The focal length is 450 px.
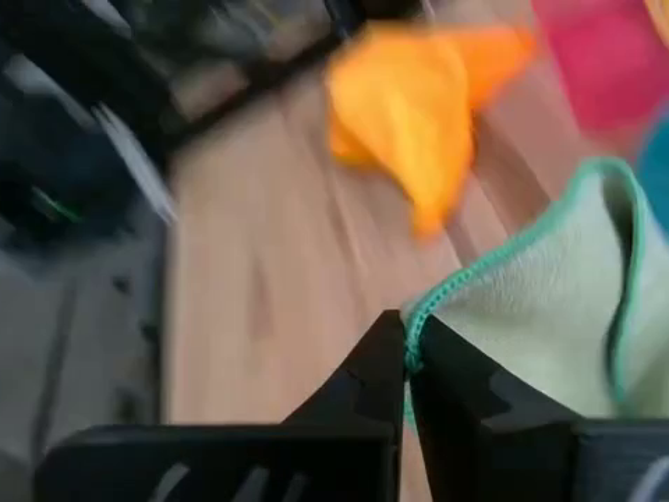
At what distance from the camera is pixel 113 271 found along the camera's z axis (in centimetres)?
220.0

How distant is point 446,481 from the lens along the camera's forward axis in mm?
72

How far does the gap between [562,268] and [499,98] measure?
33.5 cm

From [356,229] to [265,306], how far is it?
117 mm

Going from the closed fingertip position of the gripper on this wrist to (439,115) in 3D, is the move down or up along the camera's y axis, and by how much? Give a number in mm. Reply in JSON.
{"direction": "up", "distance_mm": 149}

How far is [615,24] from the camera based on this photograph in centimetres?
40.0

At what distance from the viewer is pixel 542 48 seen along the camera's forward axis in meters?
0.434

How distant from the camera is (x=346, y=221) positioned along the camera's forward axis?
0.456 meters

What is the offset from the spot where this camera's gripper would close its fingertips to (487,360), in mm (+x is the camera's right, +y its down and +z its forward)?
(8, -1, -32)

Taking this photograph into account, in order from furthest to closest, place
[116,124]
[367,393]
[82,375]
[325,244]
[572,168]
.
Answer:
[82,375] → [116,124] → [325,244] → [572,168] → [367,393]

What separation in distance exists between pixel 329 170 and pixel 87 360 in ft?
6.390

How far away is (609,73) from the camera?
37.8 cm

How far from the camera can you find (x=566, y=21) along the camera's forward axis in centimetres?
43.0

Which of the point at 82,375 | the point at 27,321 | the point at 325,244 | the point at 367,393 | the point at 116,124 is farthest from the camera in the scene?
the point at 27,321

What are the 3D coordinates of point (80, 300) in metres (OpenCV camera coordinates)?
(-1.239, 0.243, 2.294)

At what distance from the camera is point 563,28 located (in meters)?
0.429

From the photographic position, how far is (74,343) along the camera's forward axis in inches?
84.37

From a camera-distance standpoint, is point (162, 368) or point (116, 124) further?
point (116, 124)

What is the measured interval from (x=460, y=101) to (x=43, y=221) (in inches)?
26.26

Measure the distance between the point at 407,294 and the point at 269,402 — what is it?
0.151m

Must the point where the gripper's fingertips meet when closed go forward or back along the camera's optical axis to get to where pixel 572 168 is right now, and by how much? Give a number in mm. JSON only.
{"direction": "forward", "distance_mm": 249}

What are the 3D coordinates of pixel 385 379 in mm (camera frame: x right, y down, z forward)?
(8, 20, 69)

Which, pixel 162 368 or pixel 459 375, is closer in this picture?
pixel 459 375

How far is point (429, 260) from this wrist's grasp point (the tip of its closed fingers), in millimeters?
283

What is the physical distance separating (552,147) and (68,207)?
707mm

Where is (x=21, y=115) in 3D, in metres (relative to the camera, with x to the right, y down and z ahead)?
(-1.045, -0.455, 1.585)

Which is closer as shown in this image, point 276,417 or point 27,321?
point 276,417
